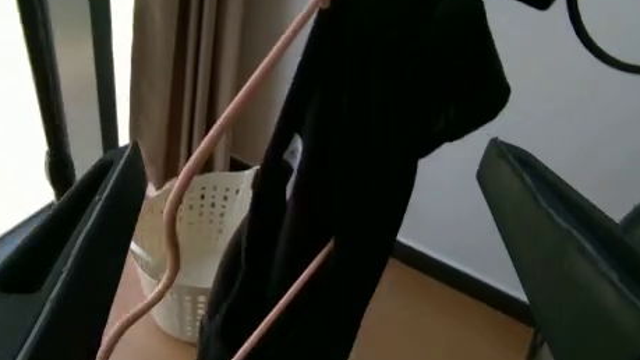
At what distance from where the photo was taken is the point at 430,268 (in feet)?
5.296

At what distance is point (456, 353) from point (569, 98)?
31.62 inches

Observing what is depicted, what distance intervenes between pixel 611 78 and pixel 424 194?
1.896 feet

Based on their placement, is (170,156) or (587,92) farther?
(170,156)

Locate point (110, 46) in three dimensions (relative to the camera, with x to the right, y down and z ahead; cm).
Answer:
(-55.2, -35.1, 114.8)

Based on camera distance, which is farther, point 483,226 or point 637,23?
point 483,226

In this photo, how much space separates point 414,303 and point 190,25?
1.120 meters

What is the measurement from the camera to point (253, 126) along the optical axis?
1609mm

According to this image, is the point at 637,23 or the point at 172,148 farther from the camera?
the point at 172,148

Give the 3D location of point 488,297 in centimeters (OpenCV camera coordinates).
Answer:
(56.3, 39.7, 158.4)

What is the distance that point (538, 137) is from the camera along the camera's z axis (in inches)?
49.19

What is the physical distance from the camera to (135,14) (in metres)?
1.220

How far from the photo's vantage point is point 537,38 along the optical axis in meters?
1.128

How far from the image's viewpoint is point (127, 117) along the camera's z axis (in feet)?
4.912

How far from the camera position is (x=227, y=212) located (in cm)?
139.4

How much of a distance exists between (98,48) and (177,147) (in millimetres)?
487

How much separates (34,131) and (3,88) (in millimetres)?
167

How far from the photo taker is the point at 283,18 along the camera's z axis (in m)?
1.352

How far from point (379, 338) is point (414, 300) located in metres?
0.209

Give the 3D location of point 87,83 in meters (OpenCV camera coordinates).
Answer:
(-0.637, -0.265, 1.186)

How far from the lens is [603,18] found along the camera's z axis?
106.4 cm
